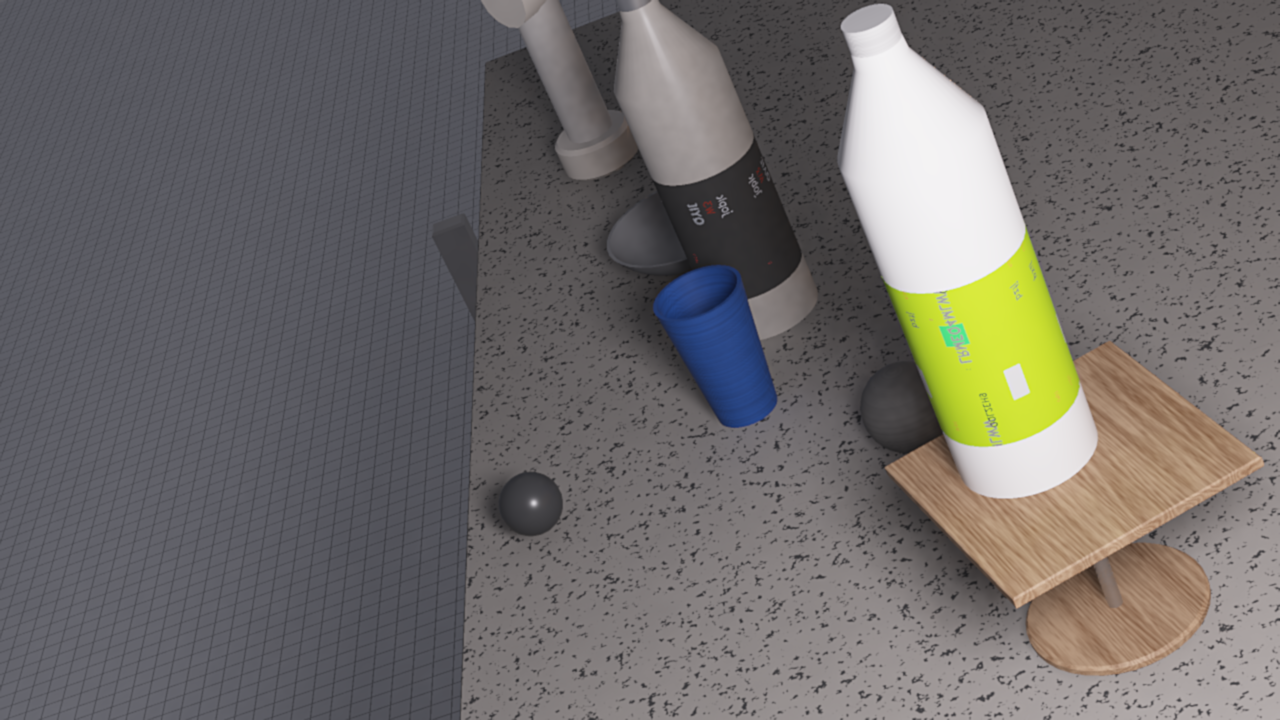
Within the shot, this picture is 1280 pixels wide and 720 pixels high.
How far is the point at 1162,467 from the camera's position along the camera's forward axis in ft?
4.630

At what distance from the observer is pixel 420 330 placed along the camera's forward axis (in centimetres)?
408.4

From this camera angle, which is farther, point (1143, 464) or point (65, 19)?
point (65, 19)

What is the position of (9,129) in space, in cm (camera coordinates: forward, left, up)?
(569.5, 150.1, 54.9)

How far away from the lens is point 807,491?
5.727ft

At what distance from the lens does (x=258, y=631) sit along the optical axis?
3.513 meters

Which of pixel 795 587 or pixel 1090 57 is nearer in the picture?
pixel 795 587

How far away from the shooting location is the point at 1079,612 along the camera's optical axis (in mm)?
1515

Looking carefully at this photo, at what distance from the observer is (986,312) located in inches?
53.91

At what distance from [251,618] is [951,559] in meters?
2.099

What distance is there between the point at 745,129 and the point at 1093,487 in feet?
1.808

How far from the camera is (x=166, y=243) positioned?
4.793 meters

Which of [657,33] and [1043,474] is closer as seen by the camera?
[1043,474]

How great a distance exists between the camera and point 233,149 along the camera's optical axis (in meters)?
5.062

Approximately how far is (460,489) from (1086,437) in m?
2.252

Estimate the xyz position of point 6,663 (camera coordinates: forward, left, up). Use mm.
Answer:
(3709, 982, -471)

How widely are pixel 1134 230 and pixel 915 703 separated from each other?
1.693 ft

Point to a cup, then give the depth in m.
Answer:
[719,343], 1.797 m
